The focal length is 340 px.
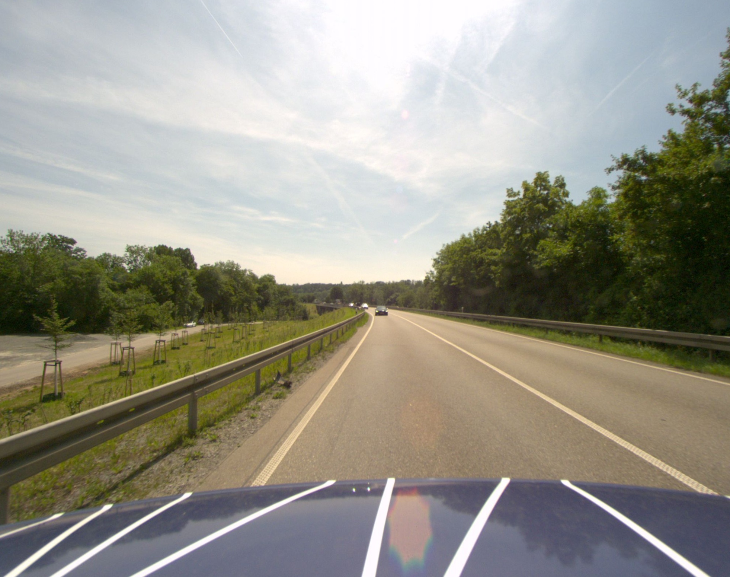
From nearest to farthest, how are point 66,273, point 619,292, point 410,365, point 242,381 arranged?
point 242,381 < point 410,365 < point 619,292 < point 66,273

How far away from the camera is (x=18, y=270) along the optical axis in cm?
6416

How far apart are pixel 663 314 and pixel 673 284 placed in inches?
59.3

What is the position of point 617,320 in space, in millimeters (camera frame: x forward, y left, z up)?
(14241, -11406, -1452)

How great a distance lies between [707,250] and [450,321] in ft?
70.4

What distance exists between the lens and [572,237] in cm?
1639

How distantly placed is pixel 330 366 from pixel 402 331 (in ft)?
35.8

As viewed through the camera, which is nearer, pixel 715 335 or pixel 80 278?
pixel 715 335

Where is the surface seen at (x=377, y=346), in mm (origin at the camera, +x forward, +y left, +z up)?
(13843, -599, -2401)

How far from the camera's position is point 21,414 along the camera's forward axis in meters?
14.9

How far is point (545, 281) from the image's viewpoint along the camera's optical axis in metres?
20.8

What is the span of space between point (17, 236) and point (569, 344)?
281 feet

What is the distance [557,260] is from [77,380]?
29.1 m

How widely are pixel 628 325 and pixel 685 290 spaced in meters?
2.31

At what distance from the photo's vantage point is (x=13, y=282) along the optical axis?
60561 mm

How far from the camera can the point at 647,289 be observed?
13.4m

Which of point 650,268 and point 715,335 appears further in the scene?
point 650,268

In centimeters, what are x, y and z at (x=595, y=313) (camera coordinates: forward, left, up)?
(1512, -1098, -120)

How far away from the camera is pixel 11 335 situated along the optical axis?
2249 inches

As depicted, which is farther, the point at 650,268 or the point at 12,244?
the point at 12,244

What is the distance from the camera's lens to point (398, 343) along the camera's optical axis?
14656 mm

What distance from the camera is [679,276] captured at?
11515mm

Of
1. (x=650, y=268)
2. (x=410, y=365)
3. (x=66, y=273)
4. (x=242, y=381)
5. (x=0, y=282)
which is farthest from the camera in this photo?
(x=66, y=273)
